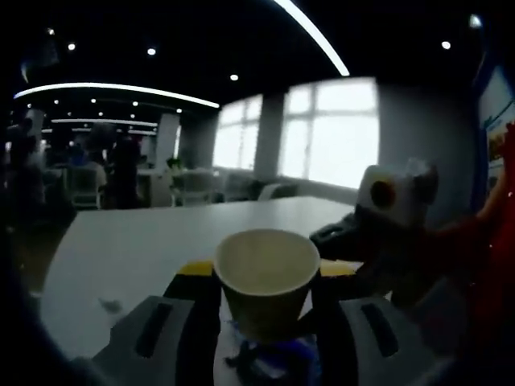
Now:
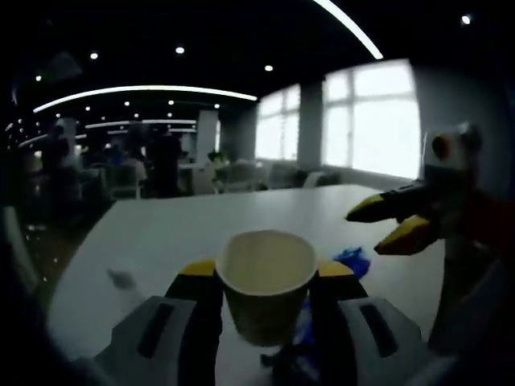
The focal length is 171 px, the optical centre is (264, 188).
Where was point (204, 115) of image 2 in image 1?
[166, 119]
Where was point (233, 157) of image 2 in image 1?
[191, 164]
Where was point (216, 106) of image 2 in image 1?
[179, 111]
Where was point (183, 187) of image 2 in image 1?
[140, 194]
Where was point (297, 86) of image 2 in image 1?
[259, 96]
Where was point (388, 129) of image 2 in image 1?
[346, 144]
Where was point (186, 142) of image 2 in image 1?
[145, 146]
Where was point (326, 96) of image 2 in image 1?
[287, 109]
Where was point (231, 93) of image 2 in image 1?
[194, 99]
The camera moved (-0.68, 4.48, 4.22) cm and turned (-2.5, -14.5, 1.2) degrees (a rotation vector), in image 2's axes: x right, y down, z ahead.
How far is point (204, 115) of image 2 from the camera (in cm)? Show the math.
Same point in image 1: (166, 119)
Lens distortion: too large to triangulate
Depth by eye ~ 522.6 cm
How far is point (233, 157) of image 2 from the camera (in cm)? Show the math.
Same point in image 1: (191, 164)
Lens distortion: too large to triangulate
Depth by eye ~ 583.6 cm
